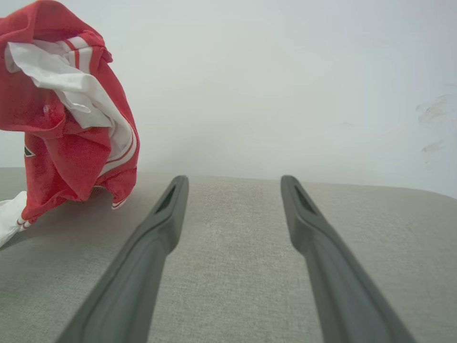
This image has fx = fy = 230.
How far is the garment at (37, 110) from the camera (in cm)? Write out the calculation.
Real size ~ 17.9 cm
Edge pixels: (6, 16), (68, 200)
Apparent size = sqrt((68 - 6)**2 + (200 - 16)**2) = 194 px
Distance = focal length * real size / apparent size = 230 * 17.9 / 194 = 21.2 cm
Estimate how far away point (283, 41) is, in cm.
50.6
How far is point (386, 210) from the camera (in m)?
0.35
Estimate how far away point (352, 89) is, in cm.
52.2
